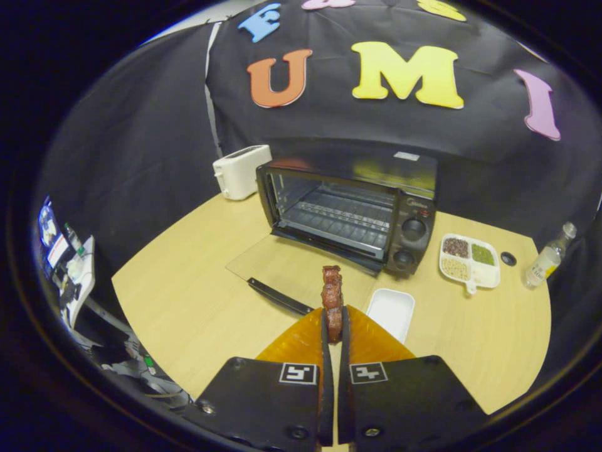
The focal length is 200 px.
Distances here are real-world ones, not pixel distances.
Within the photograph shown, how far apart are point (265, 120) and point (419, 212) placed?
73.6cm

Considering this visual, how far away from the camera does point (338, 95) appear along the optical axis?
523 millimetres

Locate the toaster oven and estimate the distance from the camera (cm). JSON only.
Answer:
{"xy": [349, 210], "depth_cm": 47.6}

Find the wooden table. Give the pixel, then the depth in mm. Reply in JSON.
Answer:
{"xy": [192, 301], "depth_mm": 365}

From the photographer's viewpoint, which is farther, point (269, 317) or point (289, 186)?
point (289, 186)

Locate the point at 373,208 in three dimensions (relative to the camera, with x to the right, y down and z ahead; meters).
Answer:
(0.173, -0.049, 0.462)

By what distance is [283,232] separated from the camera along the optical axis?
472mm

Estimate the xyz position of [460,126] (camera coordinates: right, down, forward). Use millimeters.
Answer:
(445, -348, 375)

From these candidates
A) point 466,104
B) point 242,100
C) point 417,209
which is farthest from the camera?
point 242,100

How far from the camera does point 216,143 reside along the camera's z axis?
3.223 feet

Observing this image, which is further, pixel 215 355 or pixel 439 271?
pixel 439 271

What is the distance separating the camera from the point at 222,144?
36.21 inches

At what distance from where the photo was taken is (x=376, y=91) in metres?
0.46

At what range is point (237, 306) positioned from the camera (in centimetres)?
35.0

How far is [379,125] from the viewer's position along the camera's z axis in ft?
1.72

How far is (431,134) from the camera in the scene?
1.476 feet

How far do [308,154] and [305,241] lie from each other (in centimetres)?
22.4

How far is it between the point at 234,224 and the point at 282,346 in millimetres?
538

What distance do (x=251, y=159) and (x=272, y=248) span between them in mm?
382
